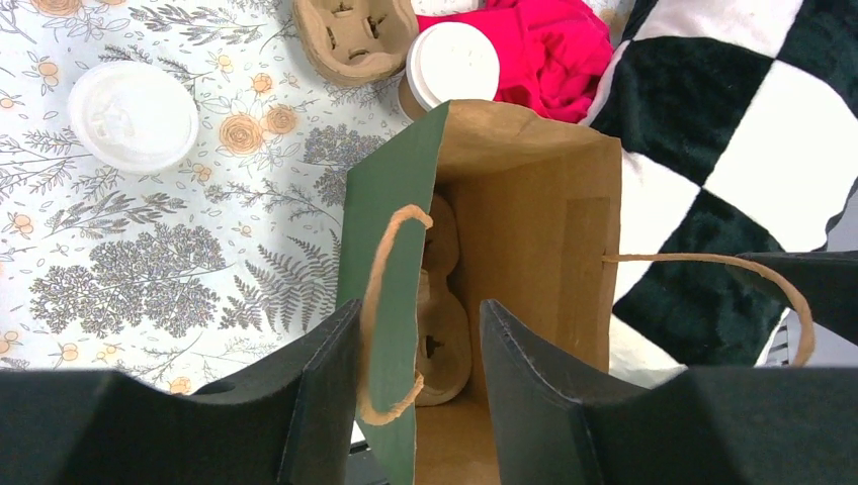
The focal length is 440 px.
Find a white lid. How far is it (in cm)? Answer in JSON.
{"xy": [133, 108], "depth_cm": 36.5}
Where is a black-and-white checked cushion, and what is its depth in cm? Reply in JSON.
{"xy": [724, 103], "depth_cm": 42.2}
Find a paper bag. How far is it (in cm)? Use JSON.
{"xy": [522, 171], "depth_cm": 34.8}
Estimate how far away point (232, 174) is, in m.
0.422
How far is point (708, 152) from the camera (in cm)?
41.5
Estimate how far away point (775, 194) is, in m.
0.412
